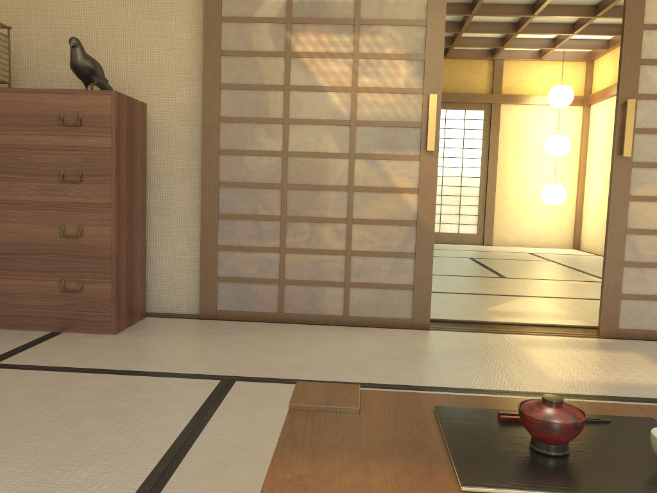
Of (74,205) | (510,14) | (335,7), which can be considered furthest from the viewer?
(510,14)

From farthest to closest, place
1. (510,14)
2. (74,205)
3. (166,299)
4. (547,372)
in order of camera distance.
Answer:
(510,14) → (166,299) → (74,205) → (547,372)

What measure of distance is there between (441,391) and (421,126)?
1.54m

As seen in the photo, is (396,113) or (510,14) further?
(510,14)

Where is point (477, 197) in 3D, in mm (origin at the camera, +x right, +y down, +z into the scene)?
(2366, -782, 9062)

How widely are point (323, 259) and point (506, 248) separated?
600cm

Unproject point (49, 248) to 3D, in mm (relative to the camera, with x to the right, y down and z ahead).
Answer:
(-1374, 8, 2804)

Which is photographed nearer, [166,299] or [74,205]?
[74,205]

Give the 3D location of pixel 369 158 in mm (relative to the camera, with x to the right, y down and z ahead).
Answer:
(226, -488, 3149)

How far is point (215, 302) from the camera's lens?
129 inches

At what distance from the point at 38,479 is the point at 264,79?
2322 mm

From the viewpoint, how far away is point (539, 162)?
8.95m

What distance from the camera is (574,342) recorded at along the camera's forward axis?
3.00 meters

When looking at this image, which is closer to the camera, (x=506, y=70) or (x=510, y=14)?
(x=510, y=14)

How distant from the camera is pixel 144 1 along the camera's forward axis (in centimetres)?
325

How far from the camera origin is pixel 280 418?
1.86 m

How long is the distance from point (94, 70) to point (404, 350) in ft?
6.95

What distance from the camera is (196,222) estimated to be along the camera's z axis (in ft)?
11.0

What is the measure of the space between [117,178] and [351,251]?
1.29m

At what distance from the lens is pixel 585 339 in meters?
3.07

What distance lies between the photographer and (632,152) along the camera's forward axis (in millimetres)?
3059

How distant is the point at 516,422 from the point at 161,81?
2914 millimetres

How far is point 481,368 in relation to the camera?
248 cm
